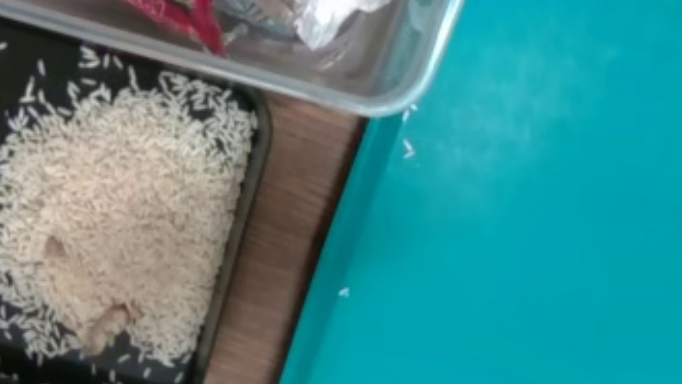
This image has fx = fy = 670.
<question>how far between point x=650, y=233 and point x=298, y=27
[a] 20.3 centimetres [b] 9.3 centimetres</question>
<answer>a</answer>
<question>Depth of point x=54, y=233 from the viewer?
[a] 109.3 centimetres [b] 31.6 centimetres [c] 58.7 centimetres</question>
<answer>b</answer>
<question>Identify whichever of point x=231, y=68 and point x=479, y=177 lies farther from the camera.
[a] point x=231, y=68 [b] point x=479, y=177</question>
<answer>b</answer>
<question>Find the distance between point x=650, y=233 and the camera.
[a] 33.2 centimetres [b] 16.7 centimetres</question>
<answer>a</answer>
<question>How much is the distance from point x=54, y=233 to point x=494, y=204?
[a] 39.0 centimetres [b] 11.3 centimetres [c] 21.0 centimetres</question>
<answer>c</answer>
